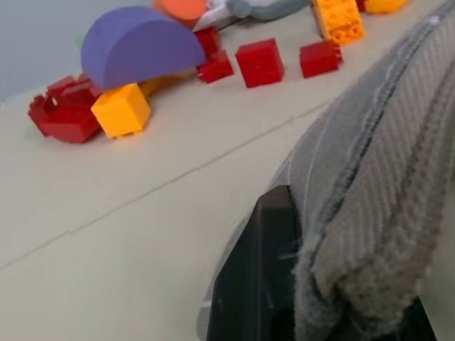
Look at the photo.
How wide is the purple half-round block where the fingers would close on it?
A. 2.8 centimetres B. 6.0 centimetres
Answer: B. 6.0 centimetres
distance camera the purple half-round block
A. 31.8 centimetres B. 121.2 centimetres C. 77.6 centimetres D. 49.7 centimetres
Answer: A. 31.8 centimetres
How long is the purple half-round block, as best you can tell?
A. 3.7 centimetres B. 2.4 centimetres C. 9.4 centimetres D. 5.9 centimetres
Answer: C. 9.4 centimetres
